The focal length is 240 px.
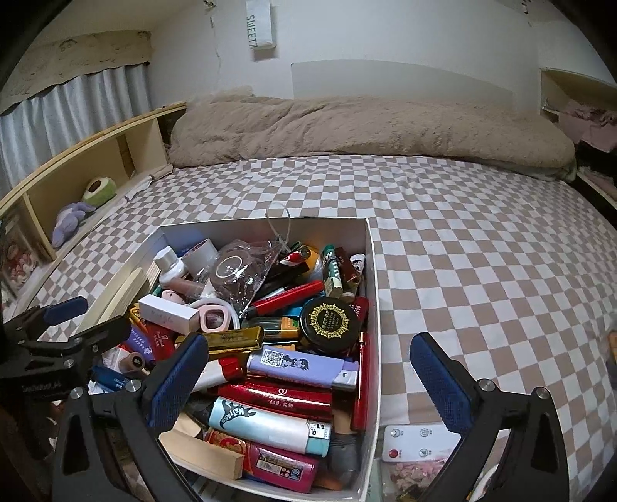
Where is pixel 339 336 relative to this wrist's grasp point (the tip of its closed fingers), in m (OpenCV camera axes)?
(0.020, 0.017, 0.045)

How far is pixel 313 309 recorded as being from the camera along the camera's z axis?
0.187m

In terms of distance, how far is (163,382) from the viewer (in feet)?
0.212

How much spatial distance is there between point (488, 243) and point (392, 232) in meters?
0.204

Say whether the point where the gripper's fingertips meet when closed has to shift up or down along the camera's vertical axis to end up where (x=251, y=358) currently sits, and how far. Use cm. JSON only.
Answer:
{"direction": "down", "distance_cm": 2.9}

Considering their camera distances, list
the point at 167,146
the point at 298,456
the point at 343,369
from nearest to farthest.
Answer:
the point at 298,456
the point at 343,369
the point at 167,146

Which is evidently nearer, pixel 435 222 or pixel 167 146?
pixel 435 222

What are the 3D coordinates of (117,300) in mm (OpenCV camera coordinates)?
(-228, 41, 210)

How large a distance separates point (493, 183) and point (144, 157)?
146.7 cm

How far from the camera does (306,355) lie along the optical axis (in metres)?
0.162

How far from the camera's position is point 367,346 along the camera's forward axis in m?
0.172

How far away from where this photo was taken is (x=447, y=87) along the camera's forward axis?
0.758 meters

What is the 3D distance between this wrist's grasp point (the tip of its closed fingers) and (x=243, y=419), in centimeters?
7.6

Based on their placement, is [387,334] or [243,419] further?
[387,334]

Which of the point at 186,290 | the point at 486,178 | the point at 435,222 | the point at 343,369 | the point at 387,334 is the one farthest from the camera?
the point at 486,178

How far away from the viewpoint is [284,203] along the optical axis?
0.541 metres

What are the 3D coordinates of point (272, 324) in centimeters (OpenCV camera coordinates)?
(-3.3, 5.2, 20.4)

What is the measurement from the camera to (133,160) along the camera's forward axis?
0.886 meters

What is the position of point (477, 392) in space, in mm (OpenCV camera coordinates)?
(57, 43, 57)

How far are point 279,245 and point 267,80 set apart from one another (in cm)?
111.5

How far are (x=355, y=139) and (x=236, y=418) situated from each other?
87.0cm

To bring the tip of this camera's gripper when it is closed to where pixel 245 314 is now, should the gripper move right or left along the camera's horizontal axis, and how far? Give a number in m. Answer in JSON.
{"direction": "left", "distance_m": 0.056}

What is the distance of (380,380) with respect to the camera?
123 mm

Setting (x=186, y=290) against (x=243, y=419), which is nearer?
(x=243, y=419)

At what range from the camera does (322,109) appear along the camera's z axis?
2.675ft

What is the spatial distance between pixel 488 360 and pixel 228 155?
0.998 metres

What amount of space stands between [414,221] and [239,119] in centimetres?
80.0
